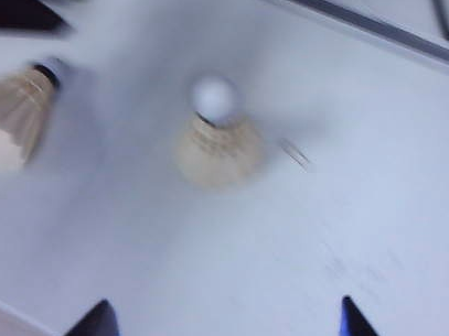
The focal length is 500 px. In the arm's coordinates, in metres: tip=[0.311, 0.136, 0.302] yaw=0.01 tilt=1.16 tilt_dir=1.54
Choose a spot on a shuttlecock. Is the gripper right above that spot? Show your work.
Shuttlecock: at (220, 147)
Spot straight below the gripper: below the picture
Gap right in the picture ≈ -0.017 m
Gap up in the picture ≈ 0.137 m
Picture right, in the arm's axes = (cos(yaw), sin(yaw)) = (cos(0.01), sin(0.01)) = (1.000, 0.010)
Picture up, in the arm's axes = (-sin(yaw), cos(yaw)) = (-0.010, 1.000)
Move = gap right × picture right + gap up × picture up = -0.017 × (1.000, 0.010) + 0.137 × (-0.010, 1.000) = (-0.018, 0.137) m
Target = tip + move = (0.311, 0.136) + (-0.018, 0.137) = (0.293, 0.273) m
Length of the move = √((-0.018)² + 0.137²) = 0.138 m
Lined up (within 0.02 m)? 0.138 ≥ 0.02, so no
